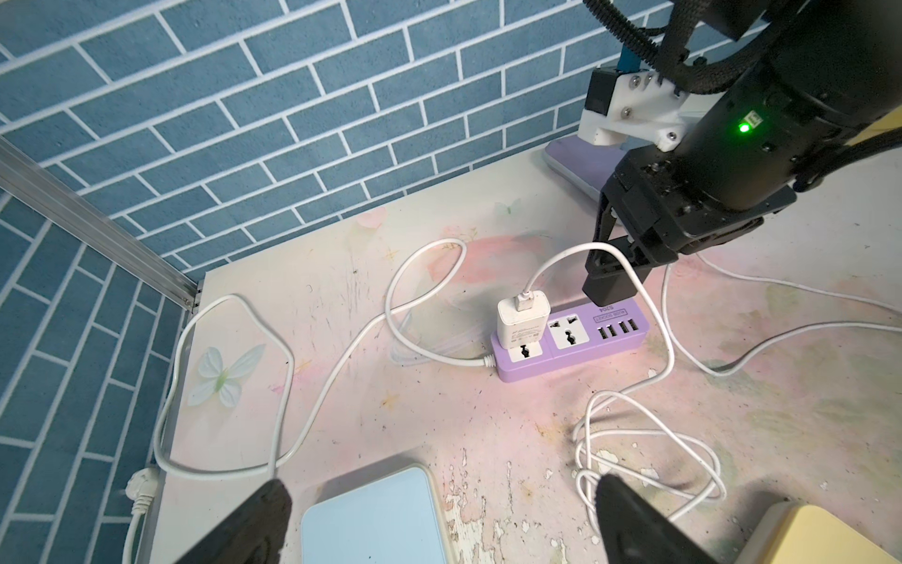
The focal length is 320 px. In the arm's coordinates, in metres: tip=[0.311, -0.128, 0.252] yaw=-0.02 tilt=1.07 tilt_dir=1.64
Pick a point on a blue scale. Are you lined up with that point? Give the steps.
Blue scale: at (375, 522)
Spot straight below the gripper: (486, 515)
Gap right in the image ≈ -0.097 m
Gap up in the image ≈ -0.005 m
Image right, in the arm's axes = (cos(yaw), sin(yaw)) = (cos(-0.02), sin(-0.02)) = (1.000, -0.020)
Image up, in the arm's axes = (-sin(yaw), cos(yaw)) = (0.020, 1.000)
Move = gap right * image right + gap up * image up = -0.097 * (1.000, -0.020) + (-0.005) * (0.020, 1.000) = (-0.097, -0.003) m
Goal = tip + move = (0.311, -0.128) + (-0.097, -0.003) = (0.214, -0.131) m
Length of the move = sqrt((-0.097)^2 + (-0.003)^2) = 0.097 m
Lined up (within 0.02 m)? 0.097 >= 0.02, so no
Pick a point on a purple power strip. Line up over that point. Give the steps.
Purple power strip: at (565, 342)
Spot straight below the gripper: (486, 515)
Gap right in the image ≈ 0.097 m
Gap up in the image ≈ 0.141 m
Image right, in the arm's axes = (cos(yaw), sin(yaw)) = (cos(-0.02), sin(-0.02)) = (1.000, -0.020)
Image up, in the arm's axes = (-sin(yaw), cos(yaw)) = (0.020, 1.000)
Move = gap right * image right + gap up * image up = 0.097 * (1.000, -0.020) + 0.141 * (0.020, 1.000) = (0.100, 0.139) m
Goal = tip + move = (0.311, -0.128) + (0.100, 0.139) = (0.411, 0.011) m
Length of the move = sqrt(0.100^2 + 0.139^2) = 0.171 m
Lined up before moving (within 0.02 m)? 0.171 >= 0.02, so no
